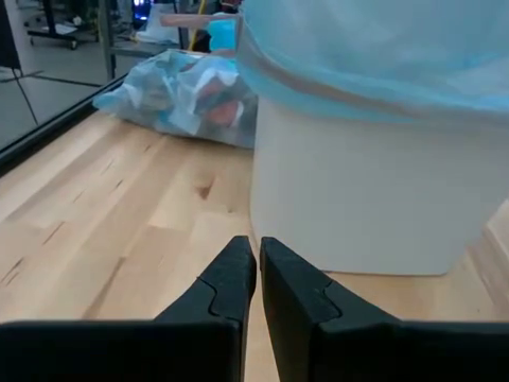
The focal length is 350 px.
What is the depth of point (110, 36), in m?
2.449
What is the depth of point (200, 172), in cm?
41.8
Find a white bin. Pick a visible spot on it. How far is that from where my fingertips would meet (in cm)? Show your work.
Where the fingertips would meet: at (260, 254), depth ≈ 11.0 cm
White bin: at (378, 194), depth ≈ 24.4 cm
Forward = object depth - fingertip depth = 24.4 - 11.0 = 13.4 cm
Right of the fingertips ≈ 9.6 cm
Down from the fingertips ≈ -1.9 cm
Total distance = √(forward² + right² + down²) = √(13.4² + 9.6² + (-1.9)²) = 16.6 cm
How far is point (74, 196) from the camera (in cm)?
36.0
